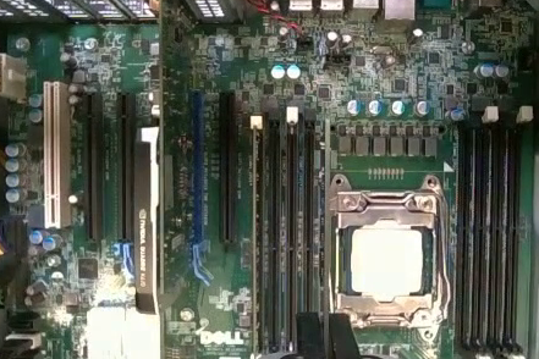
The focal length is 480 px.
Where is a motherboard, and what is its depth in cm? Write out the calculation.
Pixel: (218, 181)
Endpoints: (11, 212), (529, 198)
Apparent size = √((529 - 11)² + (212 - 198)²) = 518 px
True size ≈ 31.8 cm
Depth = focal length × true size / apparent size = 480 × 31.8 / 518 = 29.5 cm
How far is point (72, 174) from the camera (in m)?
0.292
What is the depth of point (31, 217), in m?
0.288
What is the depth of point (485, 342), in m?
0.292
